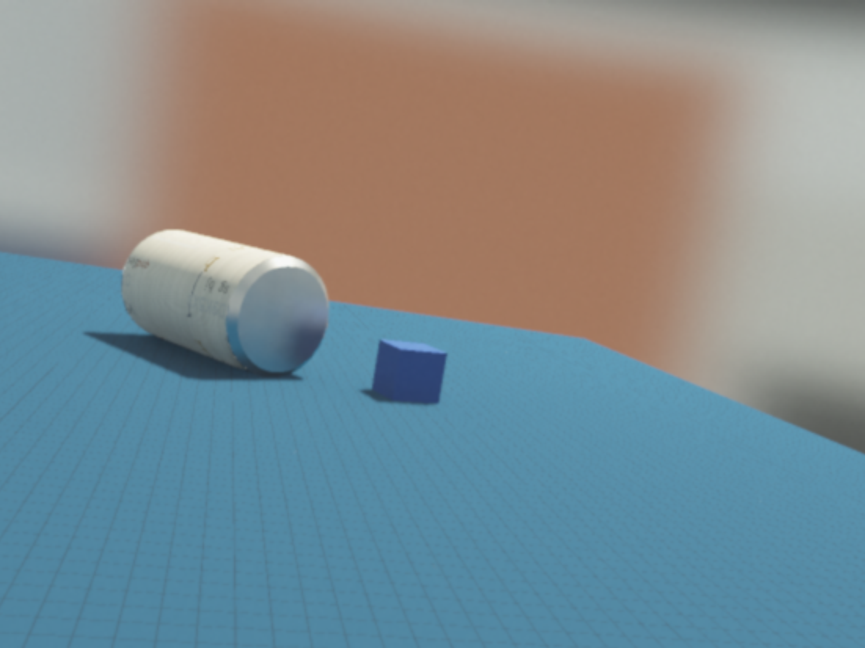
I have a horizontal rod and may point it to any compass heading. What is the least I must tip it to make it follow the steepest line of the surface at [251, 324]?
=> 90 degrees
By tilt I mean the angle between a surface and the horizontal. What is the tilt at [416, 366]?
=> 90 degrees
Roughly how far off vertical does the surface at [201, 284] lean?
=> 19 degrees
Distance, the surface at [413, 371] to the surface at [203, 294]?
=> 4.7 inches
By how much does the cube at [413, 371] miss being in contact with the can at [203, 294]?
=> 1.2 inches
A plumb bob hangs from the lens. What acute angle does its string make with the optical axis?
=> 84 degrees
